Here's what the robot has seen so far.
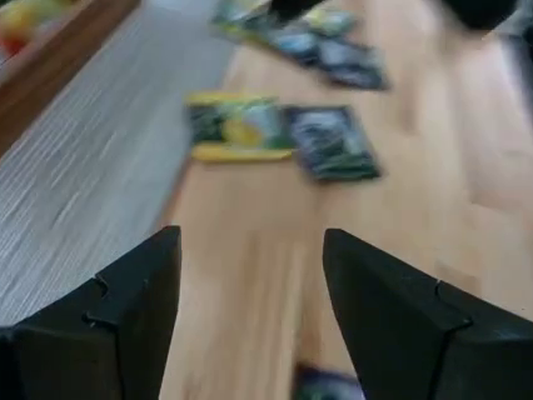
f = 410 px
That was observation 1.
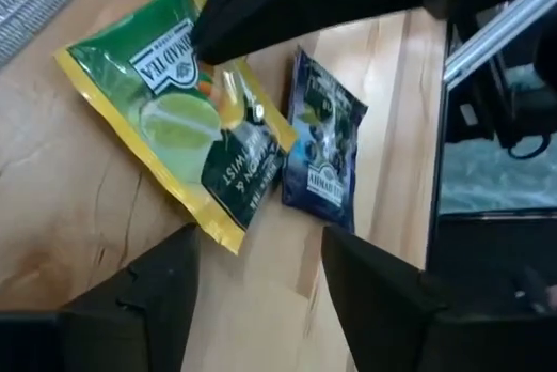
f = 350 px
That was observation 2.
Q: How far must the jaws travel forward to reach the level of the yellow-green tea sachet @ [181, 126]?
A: Estimated 0.9 centimeters.
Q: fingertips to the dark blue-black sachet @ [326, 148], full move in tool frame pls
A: 3.1 centimeters right, 1.6 centimeters up and 5.9 centimeters forward to get there.
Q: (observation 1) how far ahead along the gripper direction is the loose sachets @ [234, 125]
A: That'd be 21.1 centimeters.
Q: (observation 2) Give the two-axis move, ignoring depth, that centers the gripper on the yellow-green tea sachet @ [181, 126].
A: You'd go 2.7 centimeters left and 3.5 centimeters up.
